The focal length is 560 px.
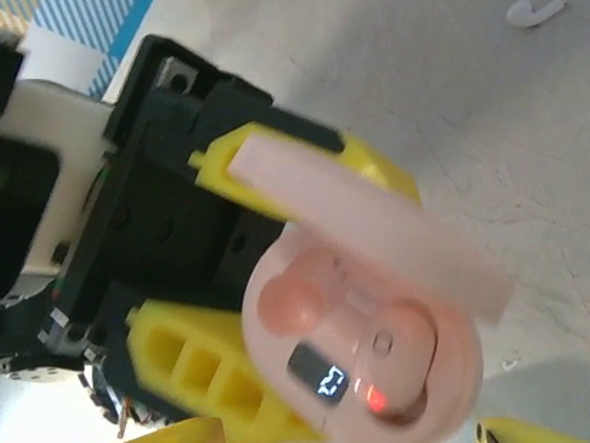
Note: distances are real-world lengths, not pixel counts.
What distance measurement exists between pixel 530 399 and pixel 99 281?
23.6cm

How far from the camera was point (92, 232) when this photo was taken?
0.522ft

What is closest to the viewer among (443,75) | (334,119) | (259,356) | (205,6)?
(259,356)

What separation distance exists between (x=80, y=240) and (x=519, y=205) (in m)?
0.240

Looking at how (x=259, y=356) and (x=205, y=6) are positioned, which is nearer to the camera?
(x=259, y=356)

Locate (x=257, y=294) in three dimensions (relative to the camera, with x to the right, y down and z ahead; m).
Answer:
(-0.009, 0.017, 0.134)

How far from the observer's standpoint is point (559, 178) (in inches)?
11.78

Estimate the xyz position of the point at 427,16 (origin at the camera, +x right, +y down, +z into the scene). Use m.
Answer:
(0.089, -0.137, 0.375)

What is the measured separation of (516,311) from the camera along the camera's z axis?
30.3 centimetres

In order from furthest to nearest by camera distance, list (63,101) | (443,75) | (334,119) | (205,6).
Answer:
(205,6) > (334,119) > (443,75) > (63,101)

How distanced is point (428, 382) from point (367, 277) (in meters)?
0.026

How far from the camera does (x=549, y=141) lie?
30.6cm

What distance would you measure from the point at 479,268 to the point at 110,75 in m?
0.688

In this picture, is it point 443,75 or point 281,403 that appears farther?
point 443,75

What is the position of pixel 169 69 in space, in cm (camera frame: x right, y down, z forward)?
(-3.6, -4.3, 16.5)

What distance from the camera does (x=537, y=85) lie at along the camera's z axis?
1.037ft

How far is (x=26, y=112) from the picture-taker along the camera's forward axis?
14.5 centimetres

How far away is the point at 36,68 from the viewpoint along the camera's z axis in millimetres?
650

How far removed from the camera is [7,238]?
0.428ft

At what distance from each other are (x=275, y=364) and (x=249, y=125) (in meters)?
0.058

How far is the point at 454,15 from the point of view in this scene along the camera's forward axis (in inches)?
14.20

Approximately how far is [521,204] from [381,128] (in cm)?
11.5
